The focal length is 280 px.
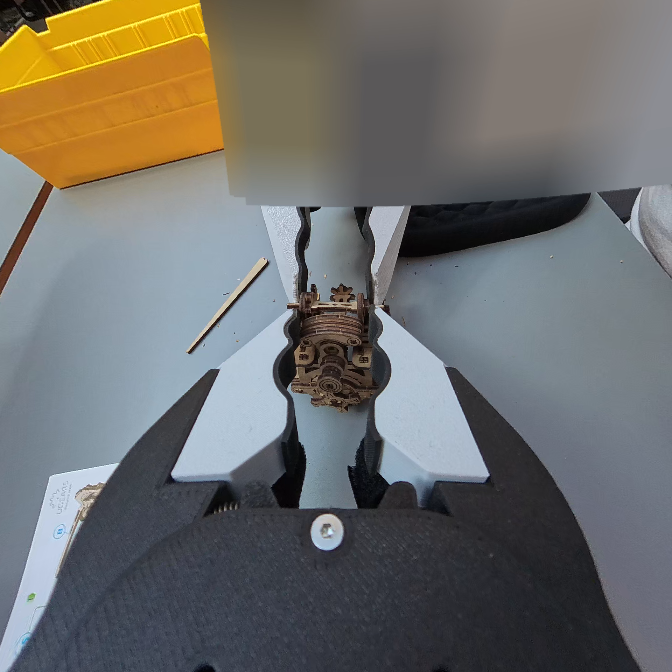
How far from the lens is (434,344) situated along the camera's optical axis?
0.20 meters

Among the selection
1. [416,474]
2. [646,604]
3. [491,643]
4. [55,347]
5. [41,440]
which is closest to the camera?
[491,643]

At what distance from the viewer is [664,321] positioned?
179 mm

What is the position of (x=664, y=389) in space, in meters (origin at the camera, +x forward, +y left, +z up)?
(0.163, -0.189, -0.031)

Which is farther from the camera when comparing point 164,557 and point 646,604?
point 646,604

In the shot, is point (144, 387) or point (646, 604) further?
point (144, 387)

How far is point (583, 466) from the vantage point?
15.4cm

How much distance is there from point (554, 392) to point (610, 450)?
3.7cm

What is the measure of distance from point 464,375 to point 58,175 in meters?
0.52

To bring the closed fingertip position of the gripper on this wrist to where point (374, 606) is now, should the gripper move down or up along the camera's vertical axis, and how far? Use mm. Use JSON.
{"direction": "down", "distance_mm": 55}

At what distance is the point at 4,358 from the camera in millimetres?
260

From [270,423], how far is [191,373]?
0.570ft

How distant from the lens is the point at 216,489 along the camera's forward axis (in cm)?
6.1

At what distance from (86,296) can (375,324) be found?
309mm

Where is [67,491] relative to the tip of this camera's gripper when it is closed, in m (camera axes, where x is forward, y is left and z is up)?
(0.042, 0.185, -0.122)

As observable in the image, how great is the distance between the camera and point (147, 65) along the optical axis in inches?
10.57

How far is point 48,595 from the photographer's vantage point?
0.553ft

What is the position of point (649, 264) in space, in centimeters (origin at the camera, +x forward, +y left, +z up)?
(19.6, -21.8, 5.0)

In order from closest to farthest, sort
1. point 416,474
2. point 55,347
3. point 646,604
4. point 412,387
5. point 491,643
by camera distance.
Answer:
point 491,643 → point 416,474 → point 412,387 → point 646,604 → point 55,347

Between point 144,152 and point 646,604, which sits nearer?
point 646,604

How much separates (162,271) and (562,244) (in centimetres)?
34.8

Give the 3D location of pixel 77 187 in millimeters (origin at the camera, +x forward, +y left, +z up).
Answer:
(372, 341, 196)

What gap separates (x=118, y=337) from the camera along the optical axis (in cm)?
24.8

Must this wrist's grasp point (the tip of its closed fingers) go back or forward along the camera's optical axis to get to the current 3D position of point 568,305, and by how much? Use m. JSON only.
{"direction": "forward", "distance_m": 0.041}

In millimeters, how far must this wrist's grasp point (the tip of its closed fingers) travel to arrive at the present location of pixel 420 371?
72

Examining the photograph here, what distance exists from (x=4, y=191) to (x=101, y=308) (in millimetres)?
336

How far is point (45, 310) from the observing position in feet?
0.92
